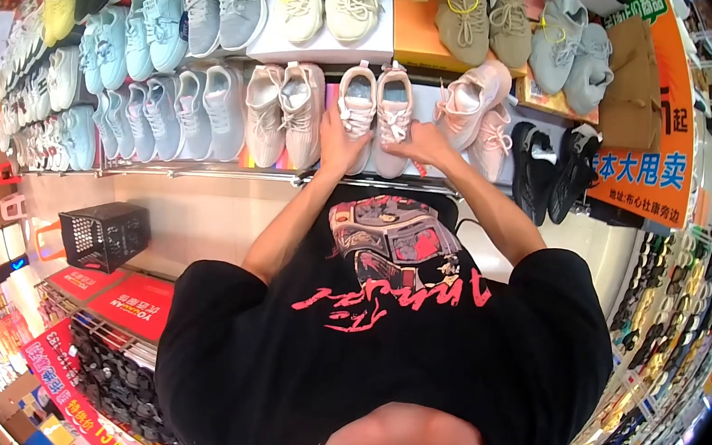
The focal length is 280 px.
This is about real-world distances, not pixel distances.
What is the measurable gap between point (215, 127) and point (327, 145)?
0.930 ft

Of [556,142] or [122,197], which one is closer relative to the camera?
[556,142]

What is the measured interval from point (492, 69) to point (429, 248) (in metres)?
0.349

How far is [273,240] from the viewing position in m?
0.436

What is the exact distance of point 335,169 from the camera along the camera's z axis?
1.641 feet

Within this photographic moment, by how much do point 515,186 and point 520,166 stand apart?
57mm

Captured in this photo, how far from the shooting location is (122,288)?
1.348 meters

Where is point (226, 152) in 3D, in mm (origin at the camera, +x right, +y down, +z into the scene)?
(-313, -169, 615)

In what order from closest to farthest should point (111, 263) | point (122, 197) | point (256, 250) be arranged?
1. point (256, 250)
2. point (111, 263)
3. point (122, 197)

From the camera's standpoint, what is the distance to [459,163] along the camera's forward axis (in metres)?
0.454

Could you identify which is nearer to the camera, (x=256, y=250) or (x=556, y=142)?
(x=256, y=250)

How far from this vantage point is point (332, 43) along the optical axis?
1.485 ft

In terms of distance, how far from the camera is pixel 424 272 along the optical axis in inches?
11.96

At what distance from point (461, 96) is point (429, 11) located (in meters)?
0.196

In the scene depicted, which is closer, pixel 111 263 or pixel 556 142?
pixel 556 142

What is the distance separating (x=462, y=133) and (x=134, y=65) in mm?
775

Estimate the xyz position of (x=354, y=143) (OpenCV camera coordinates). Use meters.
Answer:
(-0.001, -0.152, 0.530)

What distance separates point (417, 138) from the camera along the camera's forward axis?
0.505m

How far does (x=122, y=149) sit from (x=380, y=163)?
2.565ft

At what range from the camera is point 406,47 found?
0.451m

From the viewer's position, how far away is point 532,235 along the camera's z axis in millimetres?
390

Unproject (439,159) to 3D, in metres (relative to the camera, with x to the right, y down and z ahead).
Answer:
(0.147, -0.108, 0.466)

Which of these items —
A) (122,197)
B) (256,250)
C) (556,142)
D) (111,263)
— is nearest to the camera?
(256,250)
